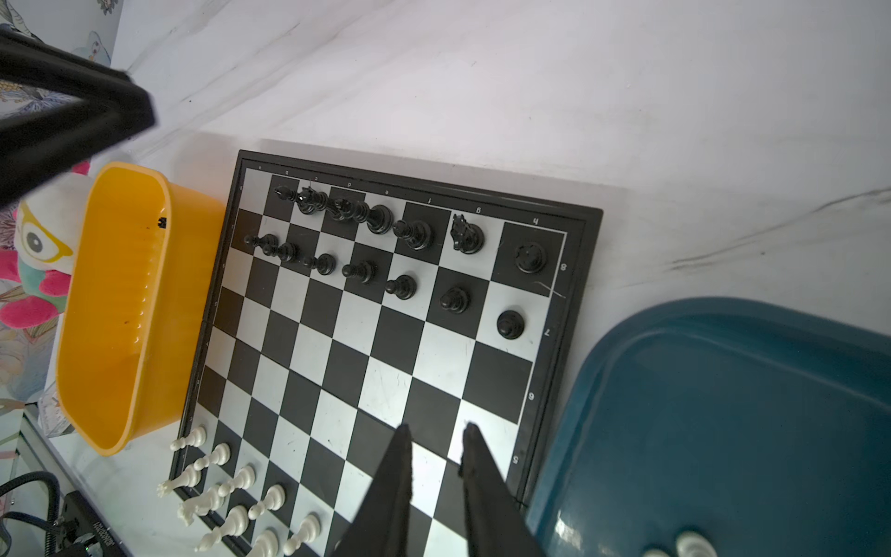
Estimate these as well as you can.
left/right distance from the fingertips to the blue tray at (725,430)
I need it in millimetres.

146 millimetres right

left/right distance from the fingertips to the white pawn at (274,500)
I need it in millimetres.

121 millimetres left

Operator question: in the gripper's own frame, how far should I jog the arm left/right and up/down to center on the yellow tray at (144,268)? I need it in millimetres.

342 millimetres left, 84 millimetres down

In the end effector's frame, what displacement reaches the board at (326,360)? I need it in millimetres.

79 millimetres left, 81 millimetres down, 120 millimetres forward

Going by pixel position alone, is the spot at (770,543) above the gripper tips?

no

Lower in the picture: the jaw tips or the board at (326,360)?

the jaw tips

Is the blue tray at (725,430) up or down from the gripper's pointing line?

down

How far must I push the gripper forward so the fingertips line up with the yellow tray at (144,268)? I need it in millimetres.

272 millimetres

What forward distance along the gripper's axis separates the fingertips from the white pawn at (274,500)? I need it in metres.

0.077 metres

